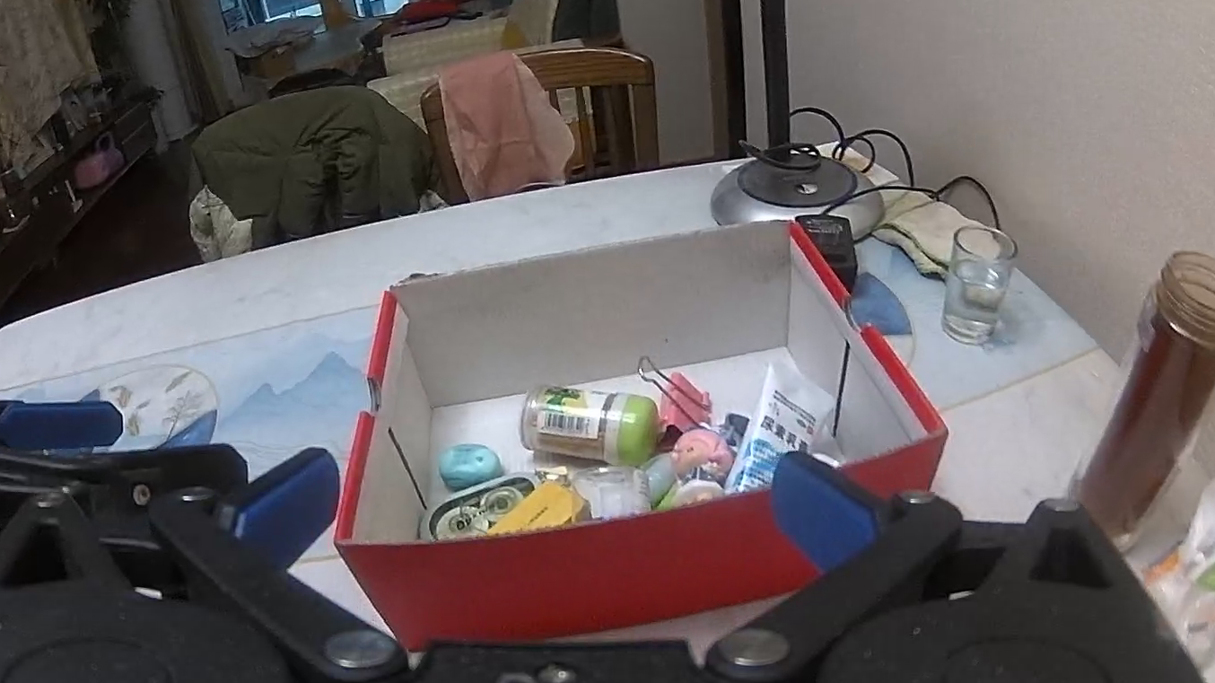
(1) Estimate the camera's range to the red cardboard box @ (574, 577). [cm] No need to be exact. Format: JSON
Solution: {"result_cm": 28}
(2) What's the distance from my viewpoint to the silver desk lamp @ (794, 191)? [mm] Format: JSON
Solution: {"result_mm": 623}
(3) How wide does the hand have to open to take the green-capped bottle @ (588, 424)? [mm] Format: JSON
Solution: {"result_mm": 44}
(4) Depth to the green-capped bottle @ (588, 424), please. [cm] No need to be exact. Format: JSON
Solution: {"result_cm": 40}
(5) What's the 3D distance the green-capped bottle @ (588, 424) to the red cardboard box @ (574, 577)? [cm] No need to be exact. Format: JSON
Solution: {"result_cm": 13}
